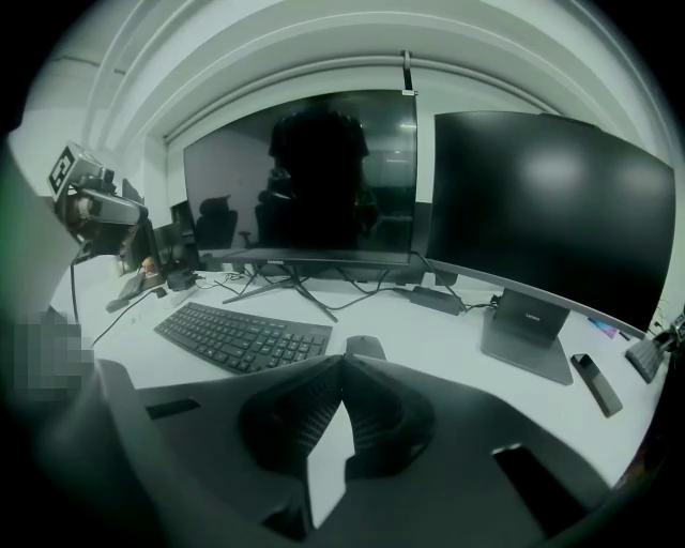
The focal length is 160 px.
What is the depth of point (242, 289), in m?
0.474
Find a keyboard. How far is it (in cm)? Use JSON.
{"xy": [241, 343], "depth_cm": 24.7}
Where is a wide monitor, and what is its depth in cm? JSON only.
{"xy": [313, 178], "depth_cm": 29.0}
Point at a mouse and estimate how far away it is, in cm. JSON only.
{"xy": [362, 345], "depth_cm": 25.1}
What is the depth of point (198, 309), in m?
0.325
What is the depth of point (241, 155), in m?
0.283
